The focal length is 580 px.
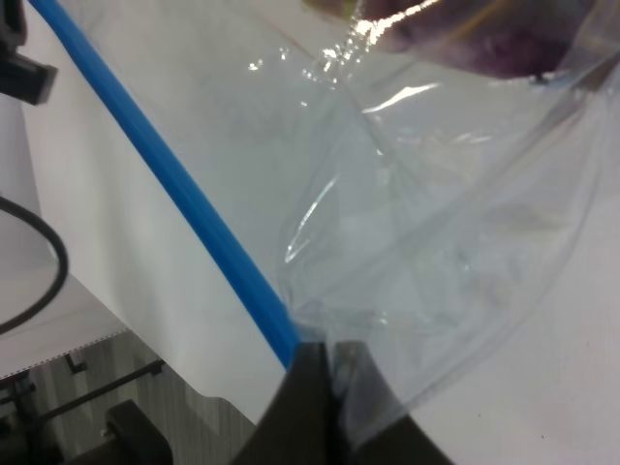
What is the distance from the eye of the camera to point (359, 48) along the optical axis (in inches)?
12.21

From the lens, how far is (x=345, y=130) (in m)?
0.330

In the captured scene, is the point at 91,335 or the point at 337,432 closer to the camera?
the point at 337,432

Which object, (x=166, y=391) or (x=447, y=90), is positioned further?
(x=166, y=391)

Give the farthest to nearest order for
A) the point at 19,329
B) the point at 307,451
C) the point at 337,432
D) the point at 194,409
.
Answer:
1. the point at 194,409
2. the point at 19,329
3. the point at 337,432
4. the point at 307,451

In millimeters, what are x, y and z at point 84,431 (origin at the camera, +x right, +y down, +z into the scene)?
(-1150, 1006, 3038)

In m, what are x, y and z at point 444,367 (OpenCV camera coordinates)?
(0.072, 0.070, 0.311)

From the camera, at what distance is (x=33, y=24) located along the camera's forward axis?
63.4 cm

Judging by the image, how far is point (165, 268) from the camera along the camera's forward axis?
538 millimetres

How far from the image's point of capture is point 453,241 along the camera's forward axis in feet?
0.953

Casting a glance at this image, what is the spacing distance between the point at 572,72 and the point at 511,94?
2.7cm

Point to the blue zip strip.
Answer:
[166,178]

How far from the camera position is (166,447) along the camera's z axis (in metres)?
0.558

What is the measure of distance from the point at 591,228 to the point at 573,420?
0.090m

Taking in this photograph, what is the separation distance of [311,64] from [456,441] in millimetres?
226

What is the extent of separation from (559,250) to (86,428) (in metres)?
3.161

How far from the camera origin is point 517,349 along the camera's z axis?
0.276 meters

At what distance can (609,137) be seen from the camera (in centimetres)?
22.7
